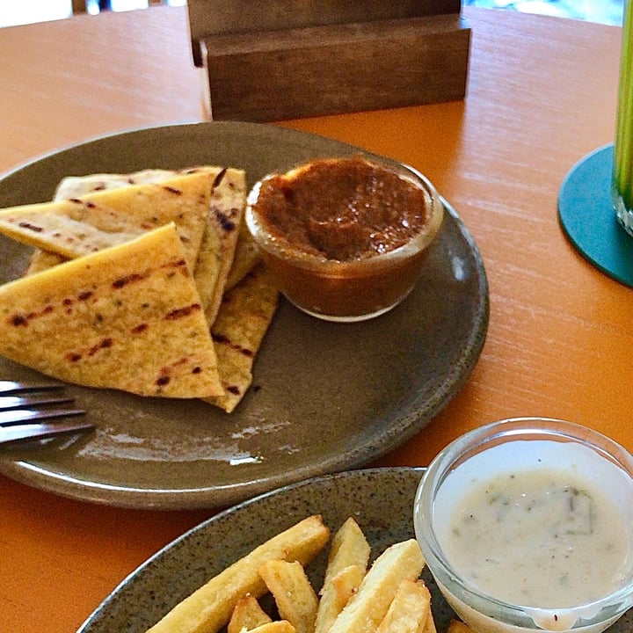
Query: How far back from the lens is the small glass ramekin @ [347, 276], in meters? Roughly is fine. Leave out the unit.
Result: 0.50
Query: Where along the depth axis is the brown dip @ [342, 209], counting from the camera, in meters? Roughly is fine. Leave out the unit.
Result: 0.54
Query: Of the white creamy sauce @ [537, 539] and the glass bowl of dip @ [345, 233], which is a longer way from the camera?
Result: glass bowl of dip
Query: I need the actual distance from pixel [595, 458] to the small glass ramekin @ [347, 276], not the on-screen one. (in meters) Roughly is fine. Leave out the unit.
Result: 0.13
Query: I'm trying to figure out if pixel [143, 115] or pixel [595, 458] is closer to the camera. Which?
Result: pixel [595, 458]
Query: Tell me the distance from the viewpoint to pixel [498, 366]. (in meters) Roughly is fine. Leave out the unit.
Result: 0.51
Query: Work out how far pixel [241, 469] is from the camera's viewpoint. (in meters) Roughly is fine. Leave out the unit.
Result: 0.45
